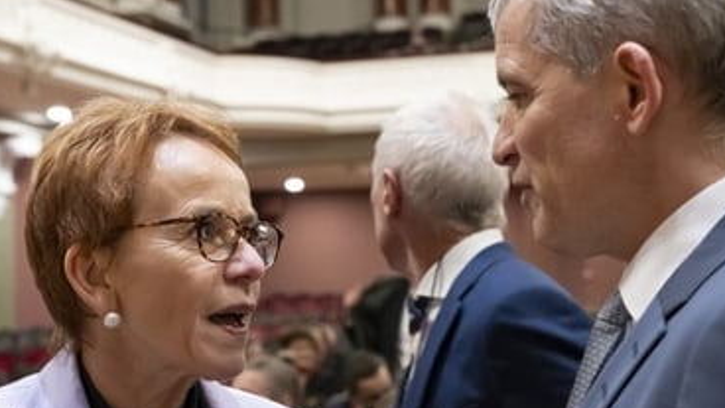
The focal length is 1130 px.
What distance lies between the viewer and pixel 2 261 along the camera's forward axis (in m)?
13.7

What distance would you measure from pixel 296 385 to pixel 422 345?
83.5 inches

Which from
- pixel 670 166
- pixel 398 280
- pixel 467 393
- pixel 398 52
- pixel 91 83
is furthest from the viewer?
pixel 398 52

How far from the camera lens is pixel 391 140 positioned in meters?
2.02

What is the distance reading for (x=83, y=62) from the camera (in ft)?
34.1

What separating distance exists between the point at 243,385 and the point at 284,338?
233 centimetres

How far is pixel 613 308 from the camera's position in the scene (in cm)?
109

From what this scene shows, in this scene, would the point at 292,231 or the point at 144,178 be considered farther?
the point at 292,231

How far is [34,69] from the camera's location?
9.69m

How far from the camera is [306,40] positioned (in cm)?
1611

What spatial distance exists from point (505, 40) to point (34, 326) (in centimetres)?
1369

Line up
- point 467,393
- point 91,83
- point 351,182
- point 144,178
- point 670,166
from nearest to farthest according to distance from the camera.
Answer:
point 670,166
point 144,178
point 467,393
point 91,83
point 351,182

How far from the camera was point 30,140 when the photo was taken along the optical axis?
13.3 metres

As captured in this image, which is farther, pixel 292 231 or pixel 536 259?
pixel 292 231

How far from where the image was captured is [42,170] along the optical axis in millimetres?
1358

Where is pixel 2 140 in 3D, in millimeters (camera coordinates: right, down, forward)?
(-4175, -728, 13317)

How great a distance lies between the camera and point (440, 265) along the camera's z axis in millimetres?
1992

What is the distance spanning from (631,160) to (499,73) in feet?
0.52

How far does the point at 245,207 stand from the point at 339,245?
17.5 metres

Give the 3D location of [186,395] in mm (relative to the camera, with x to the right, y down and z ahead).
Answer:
(-223, 242, 1430)

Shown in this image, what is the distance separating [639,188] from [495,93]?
36.1 ft

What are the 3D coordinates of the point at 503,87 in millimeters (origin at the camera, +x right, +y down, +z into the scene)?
(131, -107, 1047)
